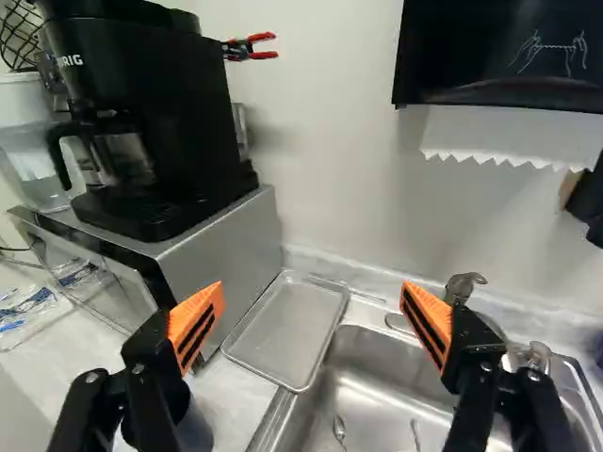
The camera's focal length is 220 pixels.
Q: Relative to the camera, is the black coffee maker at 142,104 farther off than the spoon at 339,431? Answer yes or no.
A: no
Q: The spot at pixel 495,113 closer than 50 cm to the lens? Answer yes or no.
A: yes
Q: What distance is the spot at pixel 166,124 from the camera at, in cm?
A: 36.7
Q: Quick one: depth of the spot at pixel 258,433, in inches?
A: 16.7
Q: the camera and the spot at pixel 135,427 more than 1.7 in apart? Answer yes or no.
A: yes
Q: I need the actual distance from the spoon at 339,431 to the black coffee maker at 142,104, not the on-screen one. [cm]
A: 80.9
